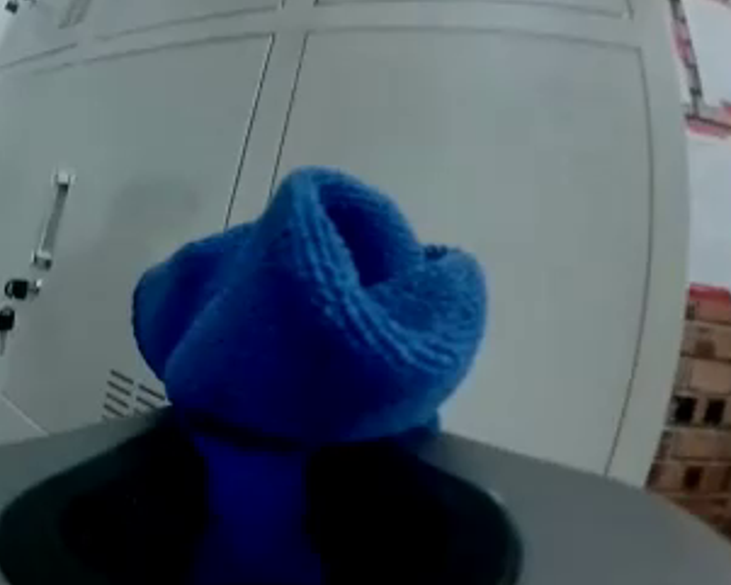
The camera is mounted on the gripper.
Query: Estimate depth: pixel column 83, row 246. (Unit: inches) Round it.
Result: 11 in.
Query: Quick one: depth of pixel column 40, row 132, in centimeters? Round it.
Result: 30 cm.
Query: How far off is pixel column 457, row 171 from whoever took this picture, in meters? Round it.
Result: 0.24 m.
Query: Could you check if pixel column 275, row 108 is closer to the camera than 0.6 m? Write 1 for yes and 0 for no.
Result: 1
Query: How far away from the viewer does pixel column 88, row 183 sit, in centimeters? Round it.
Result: 28 cm.
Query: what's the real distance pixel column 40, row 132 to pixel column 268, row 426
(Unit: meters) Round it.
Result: 0.49 m.
